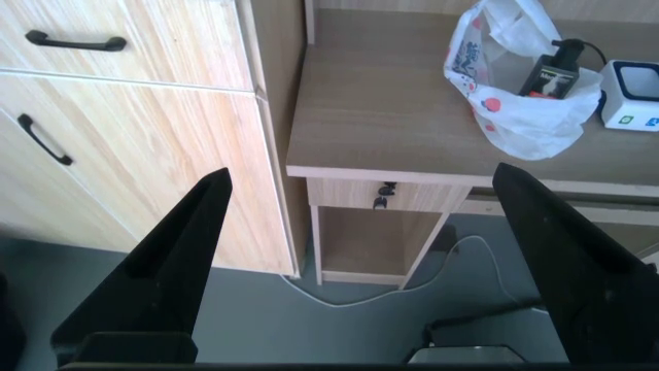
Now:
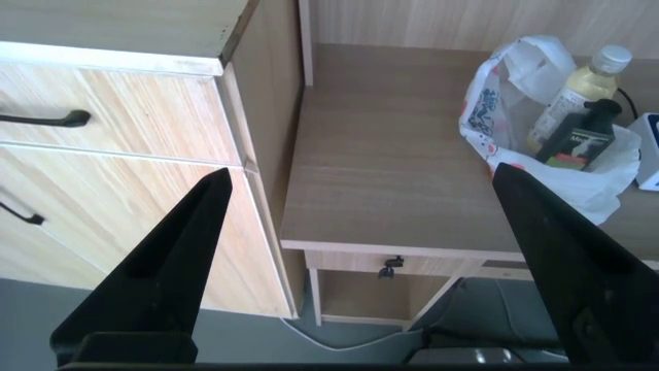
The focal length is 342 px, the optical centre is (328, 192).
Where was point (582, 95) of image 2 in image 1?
[551, 38]
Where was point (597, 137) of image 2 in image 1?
[563, 74]
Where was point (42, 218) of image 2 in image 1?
[71, 160]
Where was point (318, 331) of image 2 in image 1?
[319, 289]
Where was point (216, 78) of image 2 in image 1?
[236, 1]
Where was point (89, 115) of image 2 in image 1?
[125, 42]
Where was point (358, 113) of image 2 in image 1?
[355, 66]
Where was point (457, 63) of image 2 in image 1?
[447, 25]
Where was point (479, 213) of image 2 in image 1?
[461, 146]
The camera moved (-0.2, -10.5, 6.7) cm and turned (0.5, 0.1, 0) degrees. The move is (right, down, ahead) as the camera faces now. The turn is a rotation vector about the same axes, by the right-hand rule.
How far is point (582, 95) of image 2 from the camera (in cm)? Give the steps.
In image 1: (551, 38)
Lens distortion: small
Without the rotation = (551, 38) rotated by (-0.5, -0.1, 0) degrees = (549, 42)
Parallax in y = 42 − 95 = -53 px
Pixels from centre = 42 − 192 = -150 px
Depth = (focal length × move down − pixels from centre × move ahead) / parallax = (342 × (-10.5) − (-150) × 6.7) / (-53) = (-3591 − (-1005)) / (-53) = -2586 / (-53) = 48.8 cm
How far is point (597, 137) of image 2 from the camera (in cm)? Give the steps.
In image 1: (563, 74)
Lens distortion: small
Without the rotation = (563, 74) rotated by (-0.5, -0.1, 0) degrees = (561, 77)
Parallax in y = 77 − 137 = -60 px
Pixels from centre = 77 − 192 = -115 px
Depth = (focal length × move down − pixels from centre × move ahead) / parallax = (342 × (-10.5) − (-115) × 6.7) / (-60) = (-3591 − (-770.5)) / (-60) = -2820.5 / (-60) = 47.0 cm
